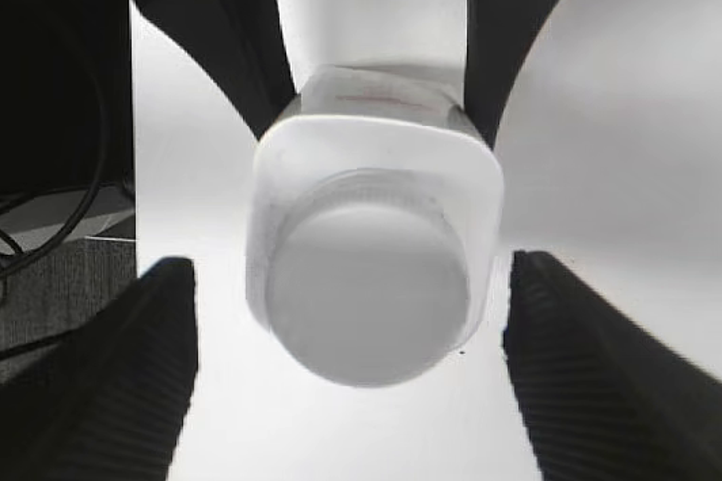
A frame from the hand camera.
(1) Horizontal and vertical move so the jaws point at the cap at 364,291?
Solution: Right: 2 mm, up: 1 mm.
